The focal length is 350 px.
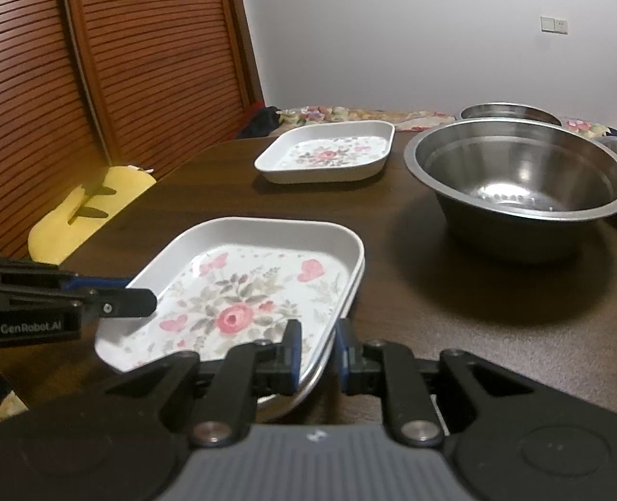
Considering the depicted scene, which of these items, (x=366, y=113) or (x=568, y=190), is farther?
(x=366, y=113)

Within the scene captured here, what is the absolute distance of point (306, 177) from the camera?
0.36 m

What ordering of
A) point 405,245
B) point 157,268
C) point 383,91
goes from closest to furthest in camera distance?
point 157,268 < point 405,245 < point 383,91

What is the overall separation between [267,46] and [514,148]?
7.820 ft

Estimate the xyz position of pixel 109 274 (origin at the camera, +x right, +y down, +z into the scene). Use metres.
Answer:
(-0.185, 0.022, 0.294)

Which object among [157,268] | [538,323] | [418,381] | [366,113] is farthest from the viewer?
[366,113]

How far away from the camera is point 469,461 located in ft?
0.15

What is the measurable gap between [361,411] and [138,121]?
3.471ft

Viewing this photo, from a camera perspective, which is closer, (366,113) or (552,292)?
(552,292)

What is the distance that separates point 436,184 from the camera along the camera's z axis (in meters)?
0.19

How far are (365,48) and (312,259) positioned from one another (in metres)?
2.20

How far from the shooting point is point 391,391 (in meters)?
0.07

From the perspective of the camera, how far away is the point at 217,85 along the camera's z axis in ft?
4.12

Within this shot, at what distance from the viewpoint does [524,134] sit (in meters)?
0.27

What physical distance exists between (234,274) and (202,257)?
0.111ft

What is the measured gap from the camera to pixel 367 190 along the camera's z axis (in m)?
0.33

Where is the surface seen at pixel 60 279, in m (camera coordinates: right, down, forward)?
(-0.162, 0.020, 0.191)

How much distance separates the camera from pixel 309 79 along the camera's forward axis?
223.8 centimetres

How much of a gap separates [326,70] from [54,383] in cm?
236.8

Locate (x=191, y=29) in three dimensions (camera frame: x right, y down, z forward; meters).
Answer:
(-0.427, -0.792, 1.054)

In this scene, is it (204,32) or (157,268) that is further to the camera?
(204,32)

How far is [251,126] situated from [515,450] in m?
1.43

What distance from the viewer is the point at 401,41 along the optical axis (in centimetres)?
185.7
